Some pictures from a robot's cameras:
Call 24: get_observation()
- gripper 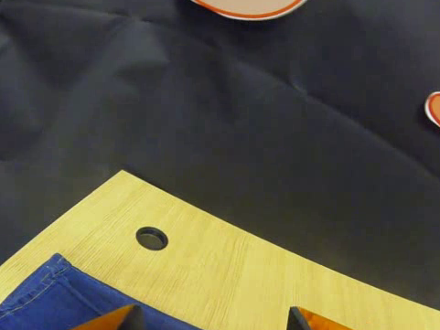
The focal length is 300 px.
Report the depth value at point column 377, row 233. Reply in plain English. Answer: The camera is 0.535 m from point column 377, row 233.
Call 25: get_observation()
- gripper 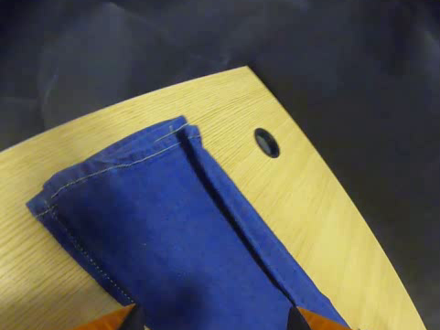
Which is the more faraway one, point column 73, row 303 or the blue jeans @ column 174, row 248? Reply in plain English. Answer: The blue jeans @ column 174, row 248 is the more distant one.
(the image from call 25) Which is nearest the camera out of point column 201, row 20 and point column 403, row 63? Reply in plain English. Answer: Going with point column 403, row 63.
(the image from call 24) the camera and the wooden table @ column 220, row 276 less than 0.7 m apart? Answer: Yes.
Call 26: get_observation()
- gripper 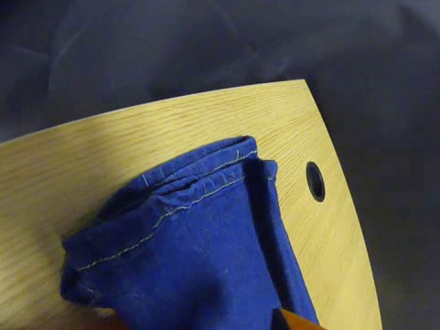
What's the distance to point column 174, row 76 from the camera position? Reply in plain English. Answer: Its depth is about 0.575 m.
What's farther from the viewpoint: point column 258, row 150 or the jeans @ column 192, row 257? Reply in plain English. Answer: The more distant is point column 258, row 150.
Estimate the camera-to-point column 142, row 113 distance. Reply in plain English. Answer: Looks like 0.198 m.
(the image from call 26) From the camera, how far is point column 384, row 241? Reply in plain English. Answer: About 0.509 m.
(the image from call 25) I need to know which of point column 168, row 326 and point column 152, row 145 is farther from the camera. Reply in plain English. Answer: Farther: point column 152, row 145
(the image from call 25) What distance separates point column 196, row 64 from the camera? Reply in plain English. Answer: Somewhere near 0.628 m.
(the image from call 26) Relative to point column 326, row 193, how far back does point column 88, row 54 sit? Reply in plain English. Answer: Something like 0.123 m.
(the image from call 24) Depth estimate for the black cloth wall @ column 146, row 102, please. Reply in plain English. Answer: The camera is 0.537 m from the black cloth wall @ column 146, row 102.
